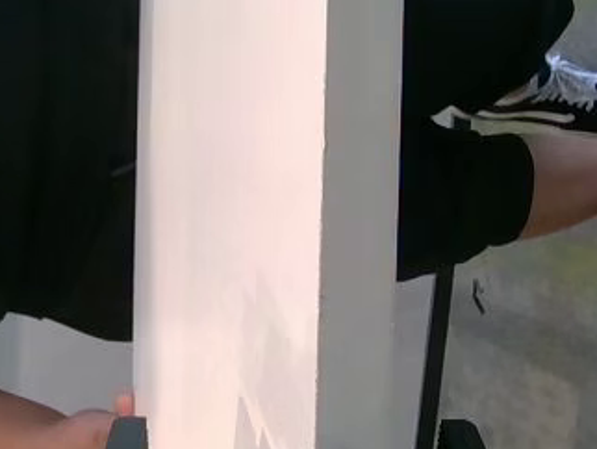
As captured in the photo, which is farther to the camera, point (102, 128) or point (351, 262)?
point (102, 128)

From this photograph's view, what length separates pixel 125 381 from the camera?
136.1 cm

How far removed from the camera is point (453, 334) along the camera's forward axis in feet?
5.08

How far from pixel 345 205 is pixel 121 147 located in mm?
391

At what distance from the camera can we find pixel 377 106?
155 mm

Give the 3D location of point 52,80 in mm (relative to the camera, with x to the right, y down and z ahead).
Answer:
(-168, -98, 491)

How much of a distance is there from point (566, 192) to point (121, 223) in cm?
44.6

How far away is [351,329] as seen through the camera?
0.488 ft

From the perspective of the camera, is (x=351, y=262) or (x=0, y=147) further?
(x=0, y=147)

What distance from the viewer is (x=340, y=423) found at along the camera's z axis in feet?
0.47

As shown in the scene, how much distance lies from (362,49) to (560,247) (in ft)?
3.88

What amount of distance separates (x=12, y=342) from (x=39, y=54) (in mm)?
921

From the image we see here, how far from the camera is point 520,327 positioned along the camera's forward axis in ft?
4.41

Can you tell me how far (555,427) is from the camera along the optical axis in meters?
1.24

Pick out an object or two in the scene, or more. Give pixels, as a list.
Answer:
- table [256,175]

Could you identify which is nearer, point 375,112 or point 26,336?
point 375,112

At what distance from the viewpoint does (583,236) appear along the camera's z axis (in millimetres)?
1208

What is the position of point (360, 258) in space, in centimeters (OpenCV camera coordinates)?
(1.3, 0.7, 15.4)
